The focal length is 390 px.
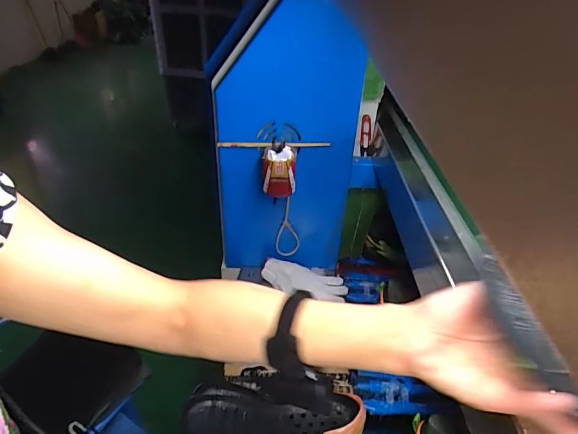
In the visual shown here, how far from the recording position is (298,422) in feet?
1.993

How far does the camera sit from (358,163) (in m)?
0.819

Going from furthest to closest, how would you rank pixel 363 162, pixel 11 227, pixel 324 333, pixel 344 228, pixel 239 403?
pixel 344 228 → pixel 363 162 → pixel 239 403 → pixel 324 333 → pixel 11 227

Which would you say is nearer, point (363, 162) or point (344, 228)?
point (363, 162)

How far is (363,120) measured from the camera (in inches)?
31.48

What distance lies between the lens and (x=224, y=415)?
0.628 metres

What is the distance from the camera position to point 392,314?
340 millimetres

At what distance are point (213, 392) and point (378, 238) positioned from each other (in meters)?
0.553

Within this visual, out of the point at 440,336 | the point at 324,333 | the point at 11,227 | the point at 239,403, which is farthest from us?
the point at 239,403

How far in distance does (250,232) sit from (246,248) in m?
0.049

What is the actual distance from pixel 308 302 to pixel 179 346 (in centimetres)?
13.7

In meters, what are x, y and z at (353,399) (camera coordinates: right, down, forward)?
(0.100, 0.283, 0.607)

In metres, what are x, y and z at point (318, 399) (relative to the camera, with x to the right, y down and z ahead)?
(0.027, 0.166, 0.357)

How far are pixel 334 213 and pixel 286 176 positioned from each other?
23.4cm

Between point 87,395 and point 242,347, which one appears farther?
point 87,395

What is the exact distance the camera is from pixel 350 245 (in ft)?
3.163

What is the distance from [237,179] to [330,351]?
57.3cm

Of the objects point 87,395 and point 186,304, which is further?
point 87,395

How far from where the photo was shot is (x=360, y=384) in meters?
0.767

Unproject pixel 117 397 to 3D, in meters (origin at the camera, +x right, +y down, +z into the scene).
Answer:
(-0.374, 0.394, 0.854)

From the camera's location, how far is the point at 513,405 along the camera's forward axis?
258mm

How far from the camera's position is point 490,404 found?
0.271 meters

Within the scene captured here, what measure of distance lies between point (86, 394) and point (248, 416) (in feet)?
1.404
